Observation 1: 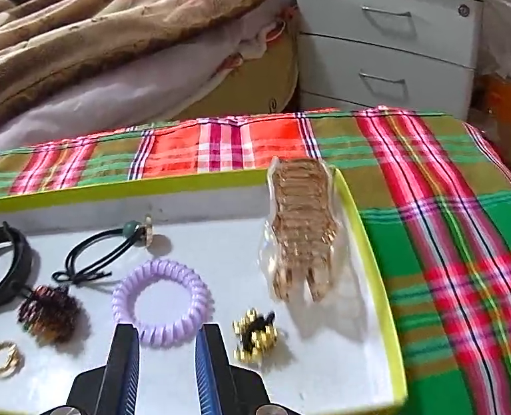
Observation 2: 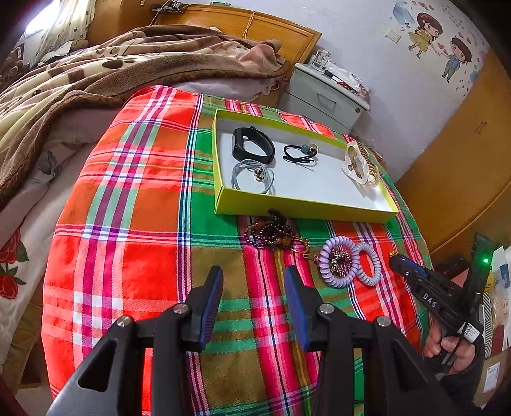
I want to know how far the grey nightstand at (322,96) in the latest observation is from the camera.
~739 mm
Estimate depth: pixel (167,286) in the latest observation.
~123 mm
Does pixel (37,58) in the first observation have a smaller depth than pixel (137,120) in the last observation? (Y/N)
N
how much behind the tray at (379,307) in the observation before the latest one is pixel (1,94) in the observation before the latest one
~297 mm
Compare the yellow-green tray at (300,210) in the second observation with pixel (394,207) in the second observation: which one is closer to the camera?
The yellow-green tray at (300,210) in the second observation
